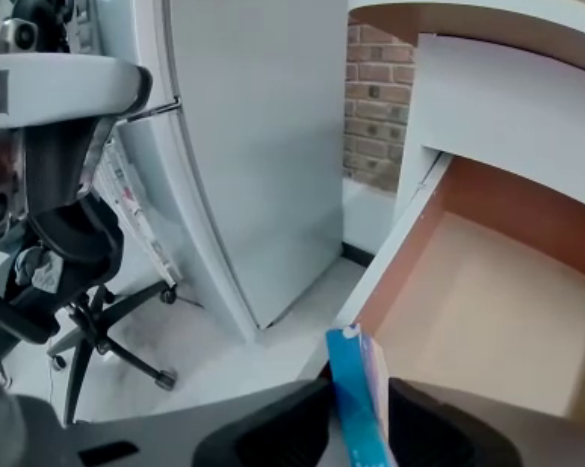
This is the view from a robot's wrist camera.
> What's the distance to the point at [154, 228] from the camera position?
29.6 inches
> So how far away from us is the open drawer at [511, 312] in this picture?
6.1 inches
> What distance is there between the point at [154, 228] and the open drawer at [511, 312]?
35.8 inches
